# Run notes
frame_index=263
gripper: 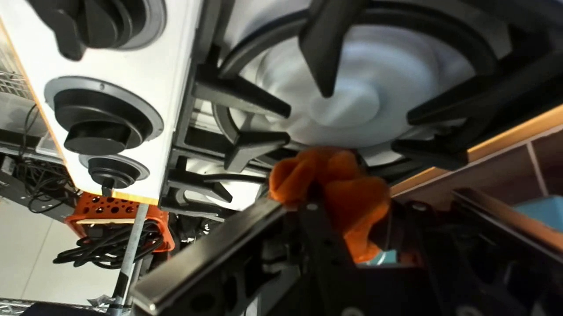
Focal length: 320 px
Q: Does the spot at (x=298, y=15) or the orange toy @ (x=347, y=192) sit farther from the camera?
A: the orange toy @ (x=347, y=192)
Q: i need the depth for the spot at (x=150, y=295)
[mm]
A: 80 mm
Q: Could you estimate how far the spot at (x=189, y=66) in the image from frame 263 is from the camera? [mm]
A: 135 mm
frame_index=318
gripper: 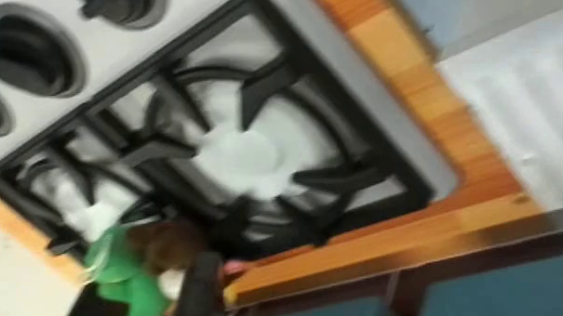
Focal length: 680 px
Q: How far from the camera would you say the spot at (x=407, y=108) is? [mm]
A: 330 mm
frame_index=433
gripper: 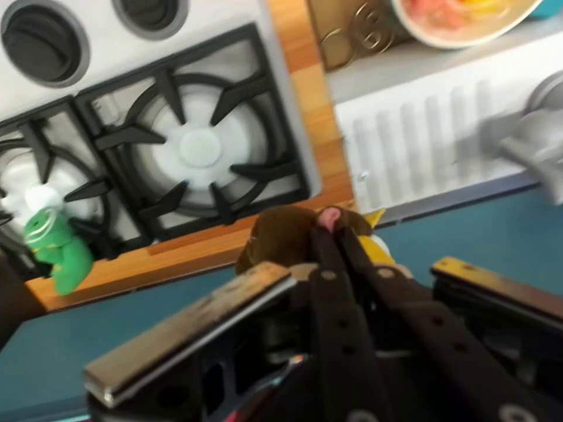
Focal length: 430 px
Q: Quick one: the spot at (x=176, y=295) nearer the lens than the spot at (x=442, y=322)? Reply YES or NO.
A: NO
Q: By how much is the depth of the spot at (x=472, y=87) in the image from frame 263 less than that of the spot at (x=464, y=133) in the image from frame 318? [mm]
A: 220 mm
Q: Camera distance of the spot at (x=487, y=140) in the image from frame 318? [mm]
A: 331 mm
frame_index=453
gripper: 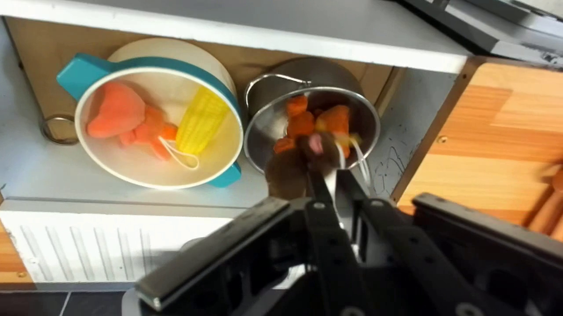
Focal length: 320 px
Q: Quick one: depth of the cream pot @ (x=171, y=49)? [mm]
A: 242 mm
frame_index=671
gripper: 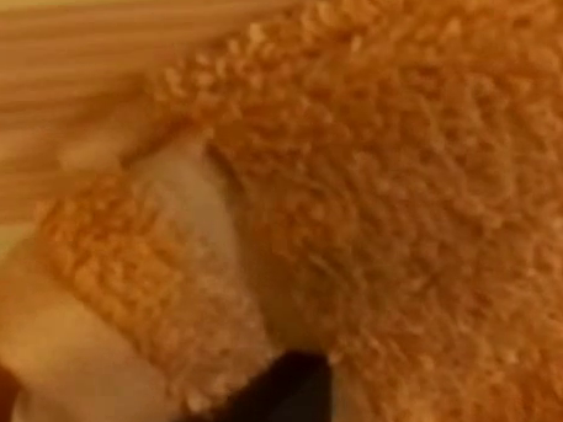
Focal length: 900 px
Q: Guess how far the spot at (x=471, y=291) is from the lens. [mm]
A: 139 mm
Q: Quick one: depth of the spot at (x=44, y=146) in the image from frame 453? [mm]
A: 298 mm
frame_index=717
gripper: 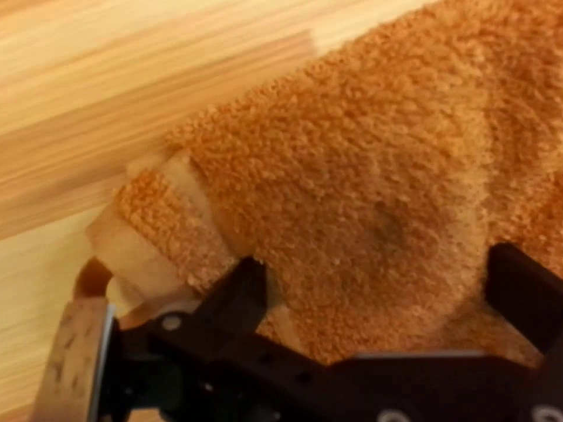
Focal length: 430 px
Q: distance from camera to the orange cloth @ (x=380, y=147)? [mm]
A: 123 mm
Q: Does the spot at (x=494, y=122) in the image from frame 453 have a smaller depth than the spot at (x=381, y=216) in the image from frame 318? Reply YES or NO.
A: YES
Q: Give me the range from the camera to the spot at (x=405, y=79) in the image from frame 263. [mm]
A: 122 mm
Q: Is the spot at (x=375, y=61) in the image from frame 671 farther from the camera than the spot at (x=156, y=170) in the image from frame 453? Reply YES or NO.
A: NO
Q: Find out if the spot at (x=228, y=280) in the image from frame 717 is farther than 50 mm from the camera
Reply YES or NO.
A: YES
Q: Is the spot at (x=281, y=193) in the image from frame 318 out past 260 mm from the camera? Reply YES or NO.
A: YES
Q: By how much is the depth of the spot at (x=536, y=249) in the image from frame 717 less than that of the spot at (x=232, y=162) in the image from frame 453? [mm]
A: 141 mm
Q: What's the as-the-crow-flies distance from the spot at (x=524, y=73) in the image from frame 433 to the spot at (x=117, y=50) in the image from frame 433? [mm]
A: 287 mm
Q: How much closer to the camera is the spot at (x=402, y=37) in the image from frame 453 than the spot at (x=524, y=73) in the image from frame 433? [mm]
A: 79 mm
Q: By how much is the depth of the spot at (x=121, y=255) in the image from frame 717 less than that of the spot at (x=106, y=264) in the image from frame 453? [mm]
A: 167 mm
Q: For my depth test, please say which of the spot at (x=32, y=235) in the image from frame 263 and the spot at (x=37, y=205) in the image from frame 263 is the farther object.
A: the spot at (x=32, y=235) in the image from frame 263
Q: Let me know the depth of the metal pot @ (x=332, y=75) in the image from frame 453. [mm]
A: 274 mm
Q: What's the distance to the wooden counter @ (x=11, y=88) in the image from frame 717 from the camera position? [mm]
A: 134 mm
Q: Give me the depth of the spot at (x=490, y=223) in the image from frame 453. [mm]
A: 108 mm
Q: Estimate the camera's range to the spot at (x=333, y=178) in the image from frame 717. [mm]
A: 127 mm
